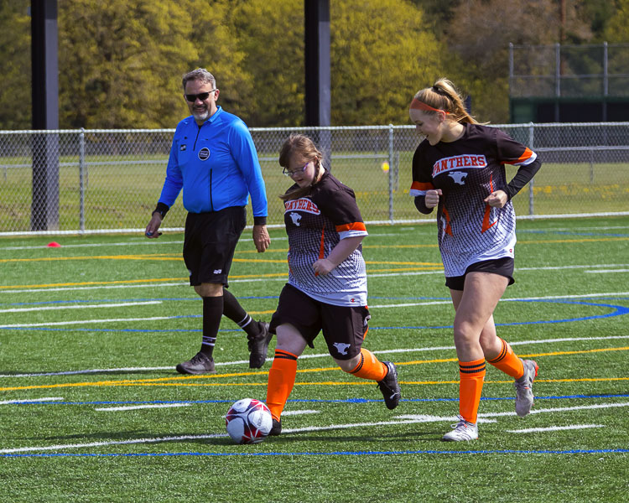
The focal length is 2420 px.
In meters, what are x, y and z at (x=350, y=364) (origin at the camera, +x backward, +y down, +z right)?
(-13.05, 0.61, 0.19)

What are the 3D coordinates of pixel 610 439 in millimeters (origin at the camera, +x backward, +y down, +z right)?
(-12203, 949, 1495)

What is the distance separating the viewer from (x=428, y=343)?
1916 cm

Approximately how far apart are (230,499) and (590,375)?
21.5 feet

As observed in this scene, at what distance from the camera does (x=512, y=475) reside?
423 inches

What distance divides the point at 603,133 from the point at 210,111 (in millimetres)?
59647

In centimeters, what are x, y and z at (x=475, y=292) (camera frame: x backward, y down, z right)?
(-1241, 21, 82)

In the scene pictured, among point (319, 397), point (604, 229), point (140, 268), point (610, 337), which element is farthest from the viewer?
point (604, 229)

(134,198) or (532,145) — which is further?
(134,198)

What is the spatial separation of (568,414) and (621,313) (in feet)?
29.0

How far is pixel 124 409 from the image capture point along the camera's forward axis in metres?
14.4

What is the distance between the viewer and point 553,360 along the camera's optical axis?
17.5m

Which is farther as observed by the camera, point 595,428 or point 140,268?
point 140,268

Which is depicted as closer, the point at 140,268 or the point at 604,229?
the point at 140,268

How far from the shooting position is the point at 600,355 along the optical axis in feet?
58.5

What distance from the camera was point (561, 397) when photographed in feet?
48.1

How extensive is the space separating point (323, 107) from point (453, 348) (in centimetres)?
2802

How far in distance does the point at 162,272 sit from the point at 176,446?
703 inches

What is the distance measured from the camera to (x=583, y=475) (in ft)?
35.1

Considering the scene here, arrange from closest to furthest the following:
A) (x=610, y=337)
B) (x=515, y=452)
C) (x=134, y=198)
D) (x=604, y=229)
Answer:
1. (x=515, y=452)
2. (x=610, y=337)
3. (x=604, y=229)
4. (x=134, y=198)

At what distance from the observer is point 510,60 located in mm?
77937

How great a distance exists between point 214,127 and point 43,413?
11.6 ft

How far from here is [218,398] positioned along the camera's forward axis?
14.9 meters
